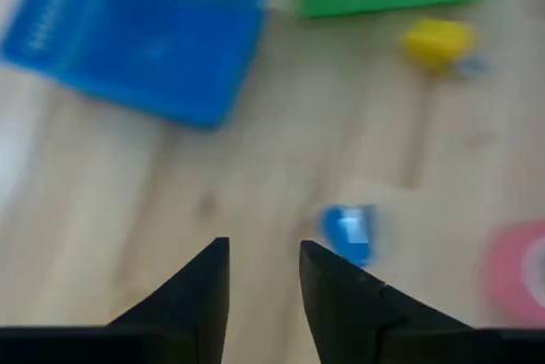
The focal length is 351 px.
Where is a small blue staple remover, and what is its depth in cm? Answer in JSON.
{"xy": [349, 232], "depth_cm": 21.2}
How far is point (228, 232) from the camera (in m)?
0.228
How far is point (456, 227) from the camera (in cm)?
21.1
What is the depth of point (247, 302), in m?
0.217
